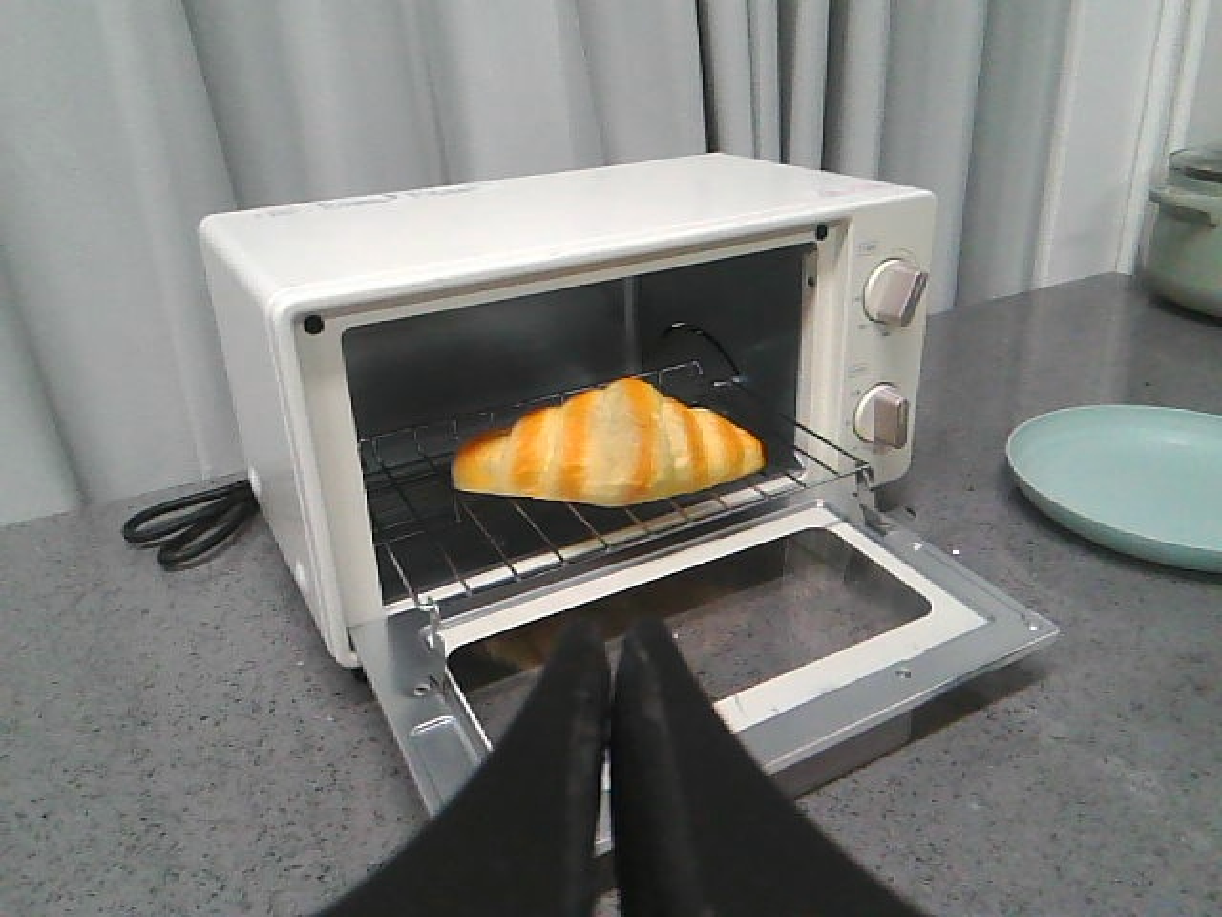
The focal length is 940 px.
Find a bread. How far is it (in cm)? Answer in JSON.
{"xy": [621, 444], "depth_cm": 44.8}
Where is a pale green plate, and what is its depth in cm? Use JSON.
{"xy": [1127, 476], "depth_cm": 62.1}
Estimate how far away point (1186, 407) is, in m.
0.722
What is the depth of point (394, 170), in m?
0.677
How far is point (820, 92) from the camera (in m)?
0.797
